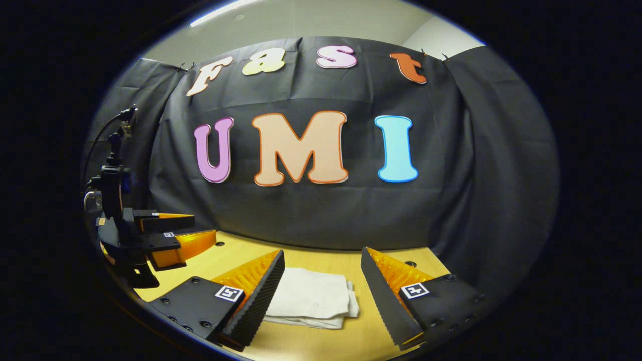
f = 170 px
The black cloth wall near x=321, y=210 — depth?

0.620 m

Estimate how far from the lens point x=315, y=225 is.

0.635 m

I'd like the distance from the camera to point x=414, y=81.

0.484 m

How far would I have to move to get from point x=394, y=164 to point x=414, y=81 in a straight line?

0.465 m

